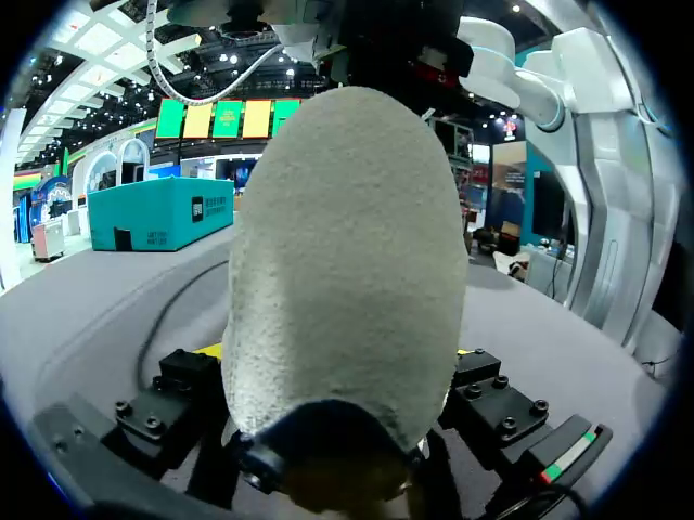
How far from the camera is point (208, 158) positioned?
4.319 m

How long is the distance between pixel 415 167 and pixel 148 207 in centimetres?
46.8

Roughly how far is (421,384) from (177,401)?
7.4 centimetres

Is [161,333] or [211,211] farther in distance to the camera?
[211,211]

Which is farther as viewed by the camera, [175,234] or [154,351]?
[175,234]

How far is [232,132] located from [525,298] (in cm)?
570.5

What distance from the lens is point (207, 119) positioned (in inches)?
158.08

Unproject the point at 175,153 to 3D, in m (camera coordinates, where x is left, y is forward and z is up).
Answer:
(3.819, 3.969, 2.459)

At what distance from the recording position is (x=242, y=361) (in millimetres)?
54

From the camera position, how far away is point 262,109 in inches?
171.20

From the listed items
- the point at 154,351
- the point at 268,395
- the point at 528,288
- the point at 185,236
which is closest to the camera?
the point at 268,395

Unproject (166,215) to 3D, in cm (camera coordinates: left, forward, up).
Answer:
(31.5, 33.0, 7.9)

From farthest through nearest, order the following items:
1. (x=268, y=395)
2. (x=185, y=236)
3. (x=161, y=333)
(x=185, y=236) > (x=161, y=333) > (x=268, y=395)

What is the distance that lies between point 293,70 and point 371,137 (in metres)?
6.247

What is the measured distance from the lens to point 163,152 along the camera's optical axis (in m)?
3.831

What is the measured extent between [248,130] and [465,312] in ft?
18.351

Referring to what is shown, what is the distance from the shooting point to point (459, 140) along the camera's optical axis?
224.5cm

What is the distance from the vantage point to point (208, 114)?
397.5cm

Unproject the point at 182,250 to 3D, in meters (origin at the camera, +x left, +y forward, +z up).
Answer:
(0.295, 0.365, 0.014)

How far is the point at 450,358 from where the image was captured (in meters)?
0.056

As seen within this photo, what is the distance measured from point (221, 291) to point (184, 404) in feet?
0.648

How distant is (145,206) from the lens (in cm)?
31.6

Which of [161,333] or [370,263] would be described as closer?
[370,263]
